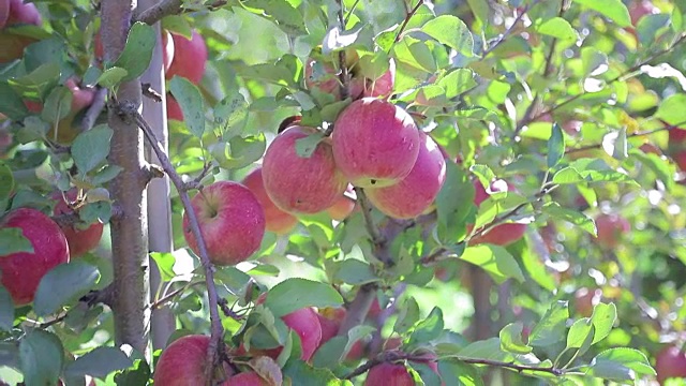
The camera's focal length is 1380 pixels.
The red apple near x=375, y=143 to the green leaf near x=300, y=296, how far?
0.5 ft.

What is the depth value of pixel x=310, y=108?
4.1 ft.

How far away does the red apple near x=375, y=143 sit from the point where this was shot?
4.0 ft.

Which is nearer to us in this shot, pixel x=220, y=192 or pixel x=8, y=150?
Pixel x=220, y=192.

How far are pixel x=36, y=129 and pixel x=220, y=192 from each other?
0.6 ft.

